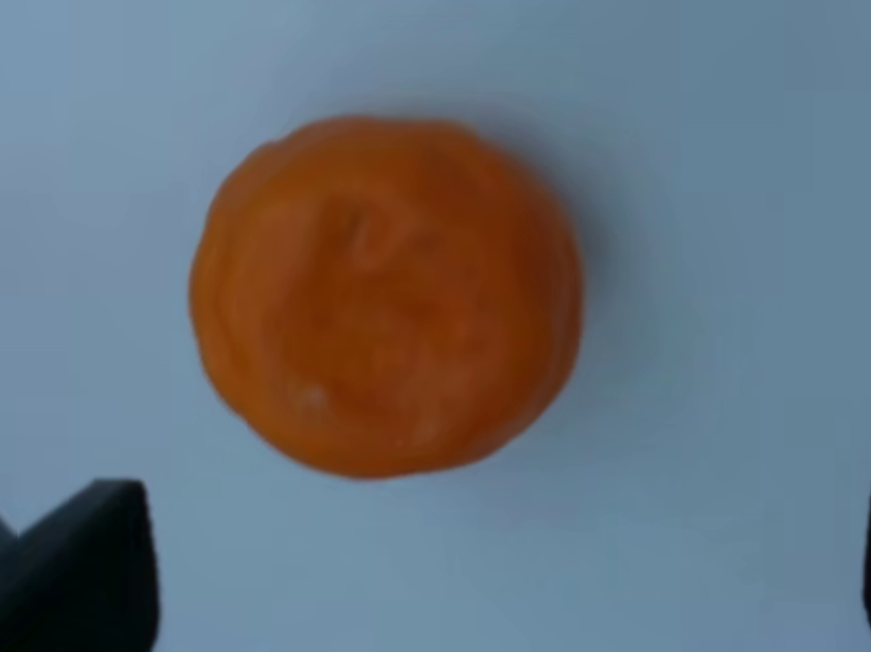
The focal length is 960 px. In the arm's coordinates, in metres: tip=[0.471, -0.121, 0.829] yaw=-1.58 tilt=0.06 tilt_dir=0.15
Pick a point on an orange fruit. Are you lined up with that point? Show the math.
Orange fruit: pixel (386, 286)
Going straight down, the gripper lands at: (503, 362)
Gap right in the image ≈ -0.020 m
Gap up in the image ≈ 0.013 m
Image right, in the arm's axes = (cos(yaw), sin(yaw)) = (cos(-1.58), sin(-1.58)) = (-0.009, -1.000)
Image up, in the arm's axes = (-sin(yaw), cos(yaw)) = (1.000, -0.009)
Move = gap right × image right + gap up × image up = -0.020 × (-0.009, -1.000) + 0.013 × (1.000, -0.009) = (0.013, 0.020) m
New position = tip + move = (0.471, -0.121) + (0.013, 0.020) = (0.484, -0.101) m
Distance to move = √(0.013² + 0.020²) = 0.024 m
Lined up (within 0.02 m)? 0.024 ≥ 0.02, so no
